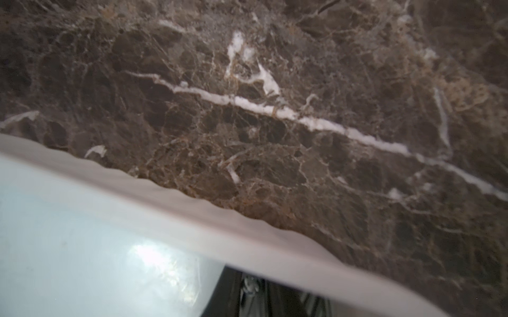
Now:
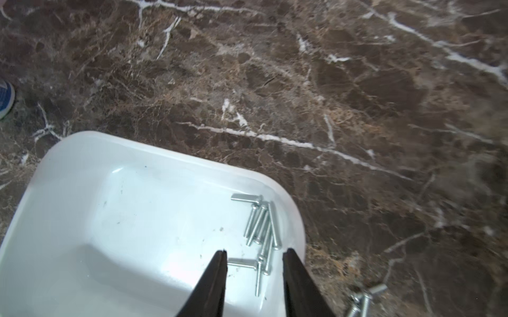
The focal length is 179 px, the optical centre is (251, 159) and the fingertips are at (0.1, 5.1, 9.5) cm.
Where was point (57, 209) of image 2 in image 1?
out of view
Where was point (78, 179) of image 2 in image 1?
out of view
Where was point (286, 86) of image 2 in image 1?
[364, 21]
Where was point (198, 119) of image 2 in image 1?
[176, 71]
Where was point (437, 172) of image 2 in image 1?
out of view
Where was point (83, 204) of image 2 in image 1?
out of view
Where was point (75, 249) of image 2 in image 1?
out of view
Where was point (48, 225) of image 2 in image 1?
out of view
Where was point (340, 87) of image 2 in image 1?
[469, 36]
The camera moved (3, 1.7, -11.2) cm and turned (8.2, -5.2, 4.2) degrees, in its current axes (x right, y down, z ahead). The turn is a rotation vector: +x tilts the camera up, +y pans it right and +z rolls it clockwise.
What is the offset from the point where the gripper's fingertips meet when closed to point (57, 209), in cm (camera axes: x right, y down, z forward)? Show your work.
In image 1: out of view, so can't triangulate
Estimated depth: about 19.3 cm
Right of the camera: about -21.2 cm
Down from the camera: about 5.1 cm
From the fingertips = (right, down, depth) - fingertips = (-21.2, 5.1, 19.3) - (0.1, 5.1, 9.5) = (-21.3, 0.0, 9.8) cm
Between the fingers? no
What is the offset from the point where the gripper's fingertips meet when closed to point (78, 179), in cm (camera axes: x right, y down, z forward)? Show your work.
In image 1: out of view, so can't triangulate
Estimated depth: about 20.7 cm
Right of the camera: about -20.2 cm
Down from the camera: about 2.2 cm
From the fingertips = (right, down, depth) - fingertips = (-20.2, 2.2, 20.7) - (0.1, 5.1, 9.5) = (-20.3, -2.9, 11.2) cm
Between the fingers? no
